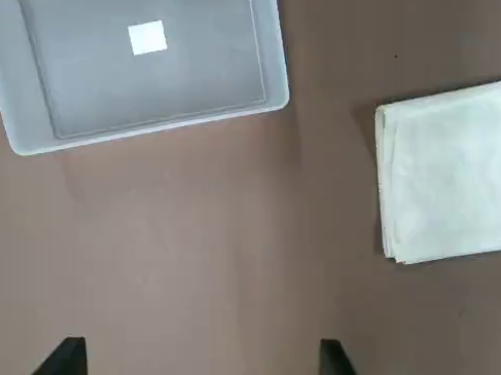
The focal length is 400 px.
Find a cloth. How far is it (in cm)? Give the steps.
Position in the image: (466, 156)
Opposite edges: (458, 91), (482, 252)
Size in the image = √((482 − 458)² + (252 − 91)²) = 163 px
Actual size ≈ 23.6 cm
Distance from the camera = focal length × actual size ÷ size in the image = 400 × 23.6 ÷ 163 = 57.9 cm
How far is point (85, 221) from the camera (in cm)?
57.5
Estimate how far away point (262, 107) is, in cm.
46.3
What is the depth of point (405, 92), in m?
0.543
